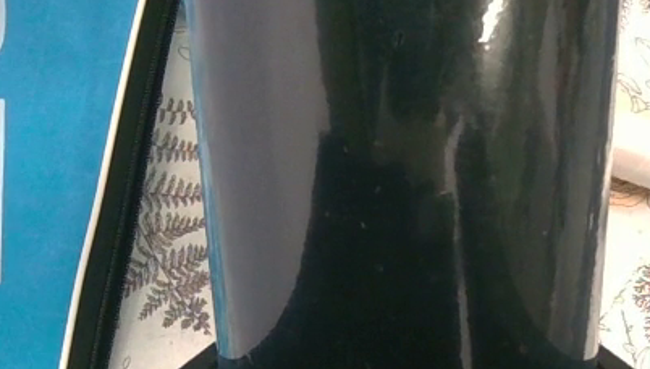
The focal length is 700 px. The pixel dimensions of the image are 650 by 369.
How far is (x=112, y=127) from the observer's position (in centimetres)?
30.3

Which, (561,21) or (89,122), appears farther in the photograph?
(89,122)

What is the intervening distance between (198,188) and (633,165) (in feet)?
0.620

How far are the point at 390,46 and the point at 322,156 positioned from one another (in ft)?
0.051

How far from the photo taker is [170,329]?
0.313 meters

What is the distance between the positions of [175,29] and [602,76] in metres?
0.282

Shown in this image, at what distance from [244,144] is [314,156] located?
0.43 inches

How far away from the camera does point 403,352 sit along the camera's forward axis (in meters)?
0.089

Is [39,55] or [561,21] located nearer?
[561,21]

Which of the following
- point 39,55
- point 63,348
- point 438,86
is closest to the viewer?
point 438,86

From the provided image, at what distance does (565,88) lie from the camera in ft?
0.276

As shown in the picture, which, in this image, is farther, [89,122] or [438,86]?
[89,122]

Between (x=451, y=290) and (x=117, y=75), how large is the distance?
0.818 ft

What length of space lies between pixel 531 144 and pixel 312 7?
3.0 cm

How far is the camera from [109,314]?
302 mm

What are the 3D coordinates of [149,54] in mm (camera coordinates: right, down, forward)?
(-71, -53, 310)

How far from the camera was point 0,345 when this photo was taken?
0.998 feet

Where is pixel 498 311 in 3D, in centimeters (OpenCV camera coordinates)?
(2.3, 1.7, 8.8)

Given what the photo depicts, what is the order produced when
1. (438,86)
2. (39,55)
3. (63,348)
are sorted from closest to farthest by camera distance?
(438,86) → (63,348) → (39,55)

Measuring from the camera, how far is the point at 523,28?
0.080 meters

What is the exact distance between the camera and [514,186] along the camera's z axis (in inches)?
3.31

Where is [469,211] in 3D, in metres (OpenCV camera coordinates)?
(0.018, 0.003, 0.084)

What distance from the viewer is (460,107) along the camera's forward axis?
81 millimetres
